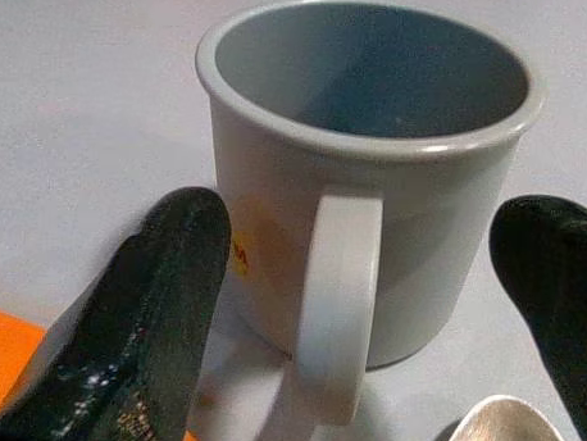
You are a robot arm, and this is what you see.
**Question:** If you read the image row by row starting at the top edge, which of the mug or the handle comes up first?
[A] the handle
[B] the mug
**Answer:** [B] the mug

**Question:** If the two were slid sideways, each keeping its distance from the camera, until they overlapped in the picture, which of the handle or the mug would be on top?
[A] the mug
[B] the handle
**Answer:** [B] the handle

